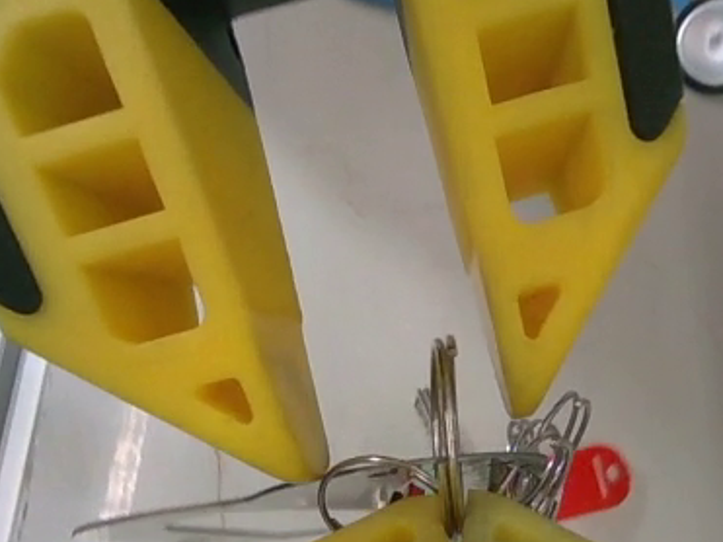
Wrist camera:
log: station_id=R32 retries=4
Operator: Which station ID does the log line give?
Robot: R32
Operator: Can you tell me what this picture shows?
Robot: It shows yellow gripper fingers above a pale surface, close to a bunch of metal rings and a red tag.
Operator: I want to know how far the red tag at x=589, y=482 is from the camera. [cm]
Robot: 26.6 cm
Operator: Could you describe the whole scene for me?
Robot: Large yellow gripper fingers with cut-out holes and dark green or black parts reach in from the top, and more yellow pieces show at the bottom edge. Between and below them are silvery metal rings, thin metal pieces and a red tag on a pale surface. A round silvery object with a dark rim sits in the top right corner.
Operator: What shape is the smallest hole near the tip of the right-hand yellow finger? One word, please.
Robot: Triangular
